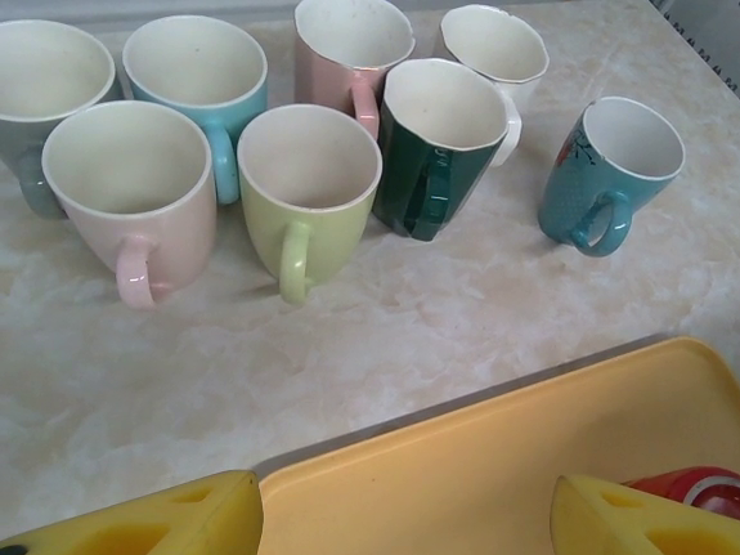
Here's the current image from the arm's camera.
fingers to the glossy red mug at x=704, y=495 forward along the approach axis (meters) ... 0.127
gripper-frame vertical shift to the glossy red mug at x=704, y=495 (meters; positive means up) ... -0.129
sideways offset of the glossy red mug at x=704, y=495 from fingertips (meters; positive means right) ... 0.157
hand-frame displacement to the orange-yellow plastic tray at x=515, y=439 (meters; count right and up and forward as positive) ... (0.074, -0.155, 0.202)
